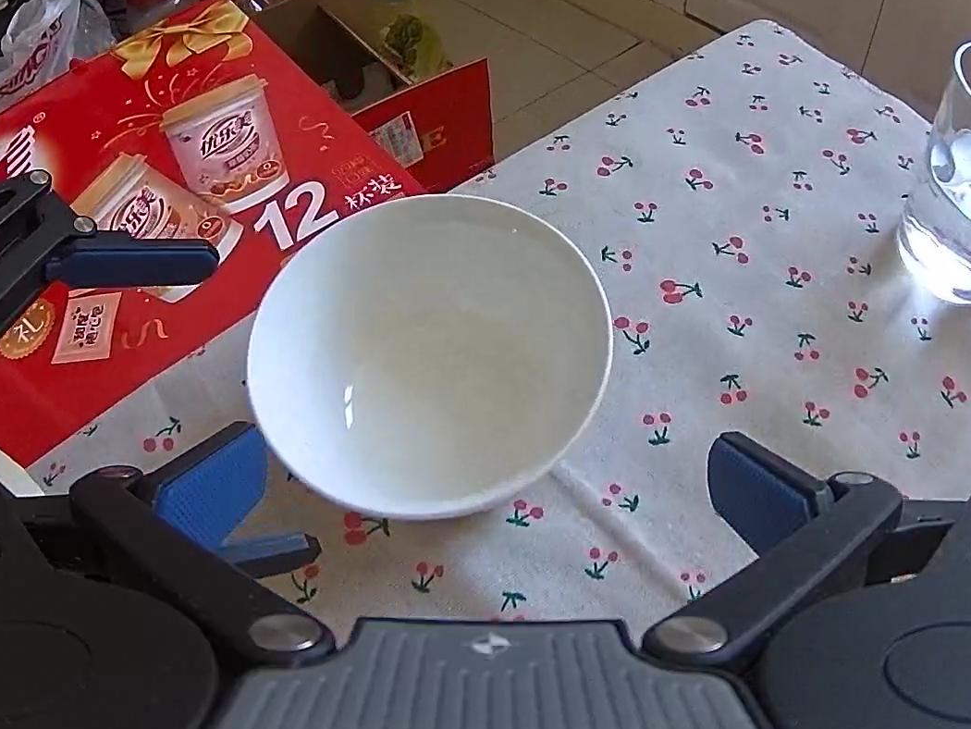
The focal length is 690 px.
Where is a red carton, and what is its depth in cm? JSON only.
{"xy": [79, 351], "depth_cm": 30.4}
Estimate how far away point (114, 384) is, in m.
0.289
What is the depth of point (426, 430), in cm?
23.8
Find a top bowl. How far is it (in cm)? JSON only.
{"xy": [428, 359], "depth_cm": 24.7}
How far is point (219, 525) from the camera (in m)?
0.110
